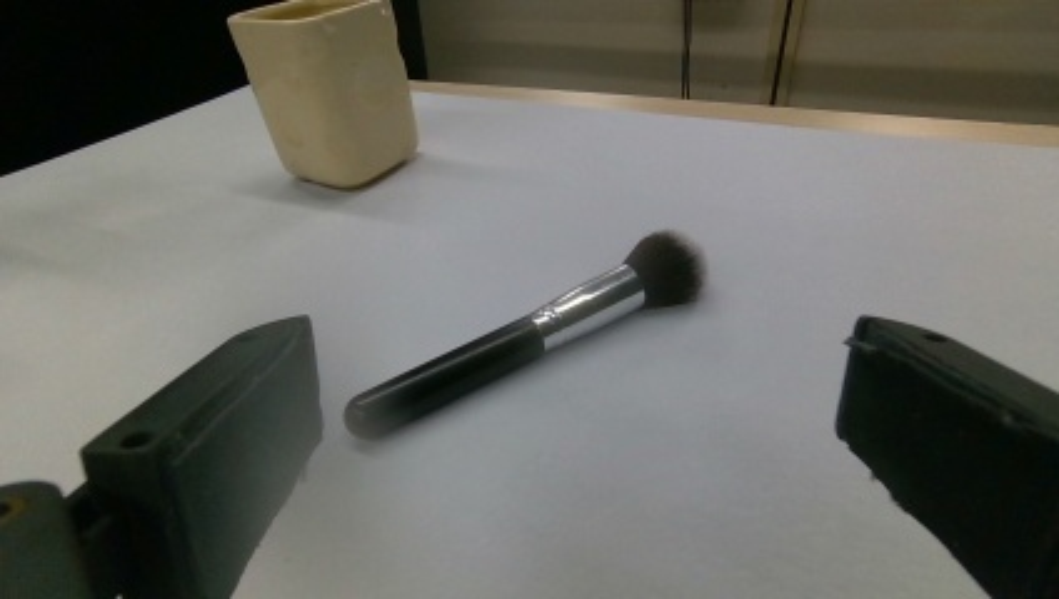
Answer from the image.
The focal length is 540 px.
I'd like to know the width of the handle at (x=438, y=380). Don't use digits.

seventeen millimetres

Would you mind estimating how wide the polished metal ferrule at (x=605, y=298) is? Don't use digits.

twenty millimetres

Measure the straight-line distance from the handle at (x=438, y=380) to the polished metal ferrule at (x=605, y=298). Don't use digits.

seventy-seven millimetres

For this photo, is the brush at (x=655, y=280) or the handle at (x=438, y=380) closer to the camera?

the handle

